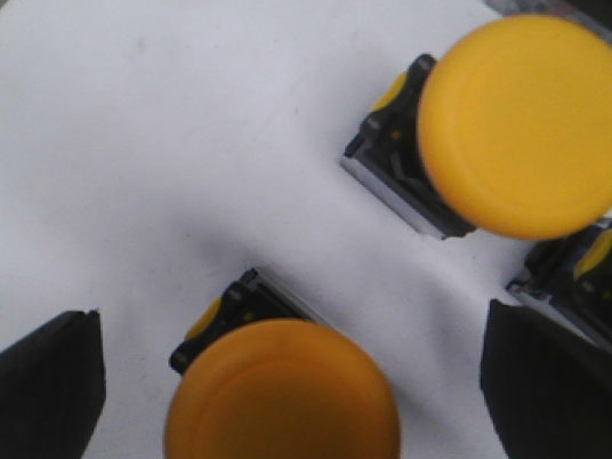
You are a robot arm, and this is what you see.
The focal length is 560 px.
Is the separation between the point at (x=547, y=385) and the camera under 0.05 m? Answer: no
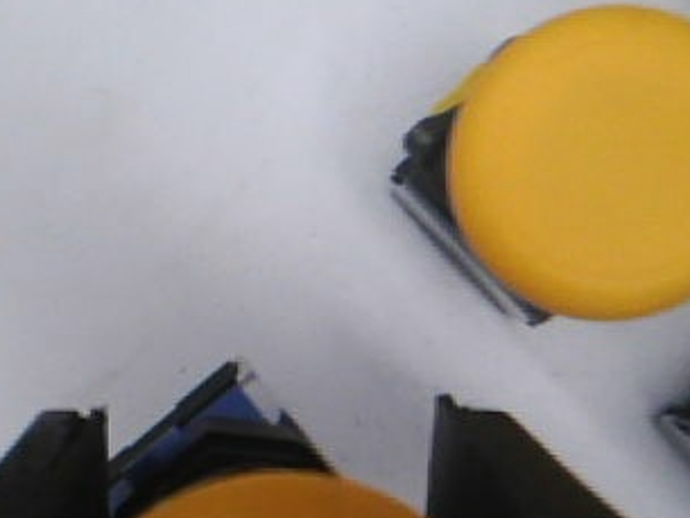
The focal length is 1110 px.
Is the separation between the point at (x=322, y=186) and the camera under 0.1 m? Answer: no
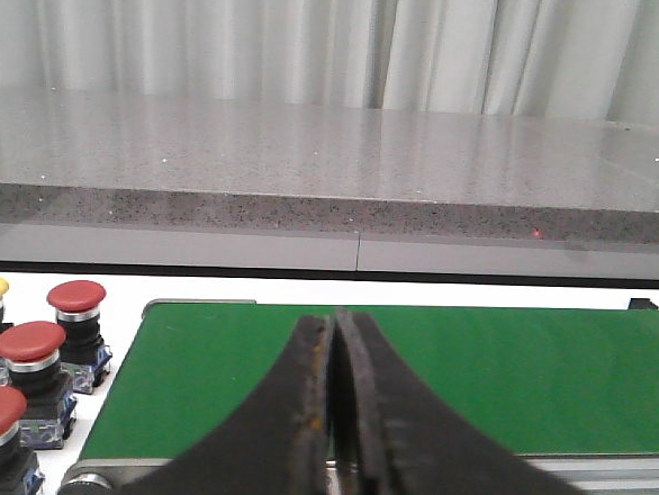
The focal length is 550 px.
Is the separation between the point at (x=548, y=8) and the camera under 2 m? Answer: yes
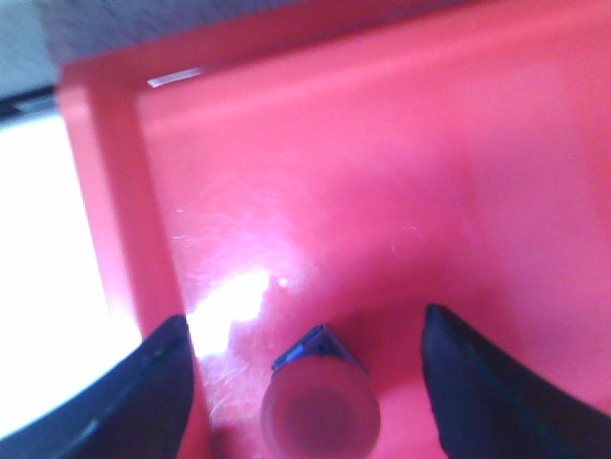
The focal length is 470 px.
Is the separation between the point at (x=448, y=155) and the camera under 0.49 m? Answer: yes
